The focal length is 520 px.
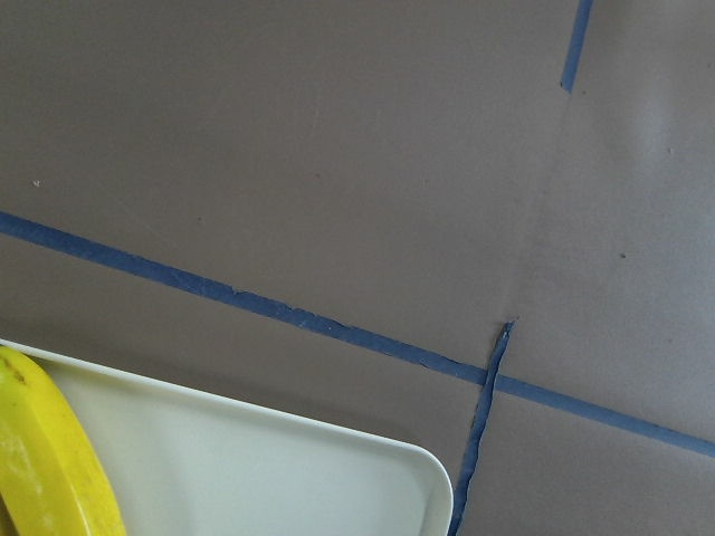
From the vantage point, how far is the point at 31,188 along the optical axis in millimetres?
257

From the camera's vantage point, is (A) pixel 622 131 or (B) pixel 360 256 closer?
(B) pixel 360 256

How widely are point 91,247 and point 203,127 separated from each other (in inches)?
3.39

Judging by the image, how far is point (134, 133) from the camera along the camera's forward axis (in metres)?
0.273

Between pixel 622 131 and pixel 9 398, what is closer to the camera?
pixel 9 398

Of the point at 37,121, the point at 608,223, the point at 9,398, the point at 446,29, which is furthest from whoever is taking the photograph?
the point at 608,223

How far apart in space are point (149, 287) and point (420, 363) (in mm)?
159

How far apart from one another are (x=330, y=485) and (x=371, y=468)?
0.083 feet

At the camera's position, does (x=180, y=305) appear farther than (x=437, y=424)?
No

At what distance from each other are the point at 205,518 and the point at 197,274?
4.98 inches

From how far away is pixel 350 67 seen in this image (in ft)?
1.024

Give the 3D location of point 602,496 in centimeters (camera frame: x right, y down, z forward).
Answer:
(16.3, 15.0, 34.5)

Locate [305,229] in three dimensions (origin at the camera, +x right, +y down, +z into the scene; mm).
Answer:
(-30, -24, 297)

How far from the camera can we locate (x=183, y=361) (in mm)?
272

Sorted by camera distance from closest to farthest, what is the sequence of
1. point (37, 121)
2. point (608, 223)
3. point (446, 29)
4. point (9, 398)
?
point (9, 398) < point (37, 121) < point (446, 29) < point (608, 223)

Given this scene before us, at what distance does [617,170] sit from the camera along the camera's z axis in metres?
0.368

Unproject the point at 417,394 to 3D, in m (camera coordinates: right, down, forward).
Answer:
(0.035, 0.074, 0.310)

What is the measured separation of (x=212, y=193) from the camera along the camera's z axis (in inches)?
11.14

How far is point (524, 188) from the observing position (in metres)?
0.343

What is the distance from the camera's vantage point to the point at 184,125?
28.1cm

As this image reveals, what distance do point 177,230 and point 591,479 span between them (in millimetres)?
304

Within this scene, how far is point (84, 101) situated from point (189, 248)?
3.61 inches

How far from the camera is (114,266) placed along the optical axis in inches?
10.46
